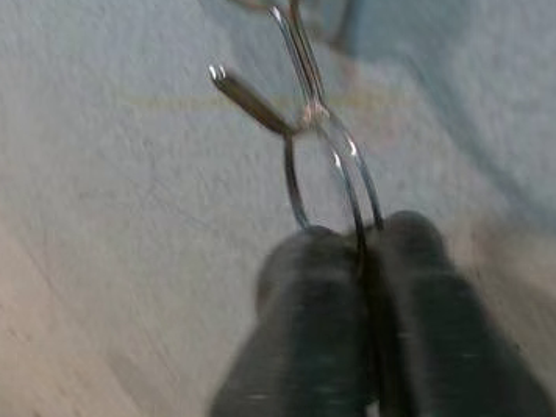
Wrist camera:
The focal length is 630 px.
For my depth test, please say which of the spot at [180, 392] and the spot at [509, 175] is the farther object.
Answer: the spot at [180, 392]
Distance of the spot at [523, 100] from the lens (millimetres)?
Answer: 93 millimetres
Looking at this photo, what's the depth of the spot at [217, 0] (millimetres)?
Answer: 130 millimetres
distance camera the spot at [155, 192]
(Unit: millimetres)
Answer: 193 millimetres
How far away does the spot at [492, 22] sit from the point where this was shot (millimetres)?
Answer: 91 millimetres
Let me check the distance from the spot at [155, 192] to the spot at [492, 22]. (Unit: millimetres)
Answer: 125 millimetres
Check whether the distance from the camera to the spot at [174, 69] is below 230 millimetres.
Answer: yes
